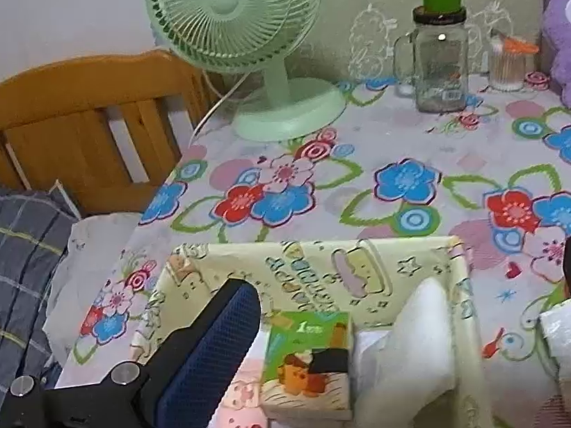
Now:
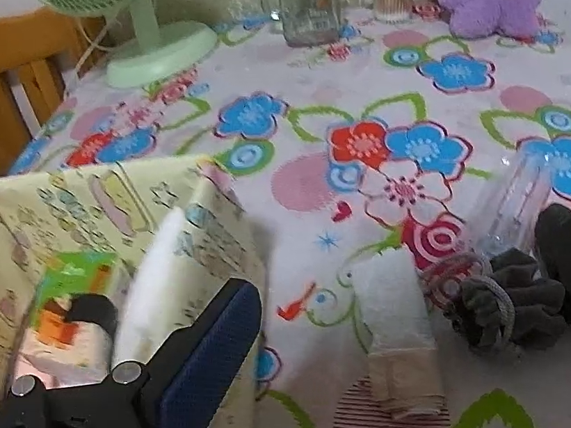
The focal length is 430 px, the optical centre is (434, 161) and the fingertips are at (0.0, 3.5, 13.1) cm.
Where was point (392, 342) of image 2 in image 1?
out of view
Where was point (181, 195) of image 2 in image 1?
[425, 267]
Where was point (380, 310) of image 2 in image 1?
[567, 347]
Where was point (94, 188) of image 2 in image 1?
[337, 259]
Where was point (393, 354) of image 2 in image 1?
out of view
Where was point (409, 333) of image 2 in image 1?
out of view
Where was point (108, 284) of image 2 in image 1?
[346, 339]
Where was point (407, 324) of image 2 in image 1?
out of view
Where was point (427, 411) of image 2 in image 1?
out of view
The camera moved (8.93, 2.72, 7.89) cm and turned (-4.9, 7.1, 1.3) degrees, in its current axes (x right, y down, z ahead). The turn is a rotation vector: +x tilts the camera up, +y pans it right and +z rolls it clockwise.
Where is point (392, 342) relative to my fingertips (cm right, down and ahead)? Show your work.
Same point in image 1: out of view, so can't triangulate
Estimated depth: about 20.1 cm
Right of the camera: about -2.1 cm
Down from the camera: about 9.1 cm
From the fingertips = (right, down, depth) - fingertips = (-2.1, 9.1, 20.1) - (0.0, 3.5, 13.1) = (-2.1, 5.6, 7.0) cm
Between the fingers? no
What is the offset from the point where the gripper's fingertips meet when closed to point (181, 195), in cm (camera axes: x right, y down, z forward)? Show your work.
Same point in image 1: (425, 267)
Lens distortion: too large to triangulate
Estimated depth: about 18.7 cm
Right of the camera: about -12.6 cm
Down from the camera: about 1.7 cm
From the fingertips = (right, down, depth) - fingertips = (-12.6, 1.7, 18.7) - (0.0, 3.5, 13.1) = (-12.6, -1.8, 5.6) cm
Between the fingers? no
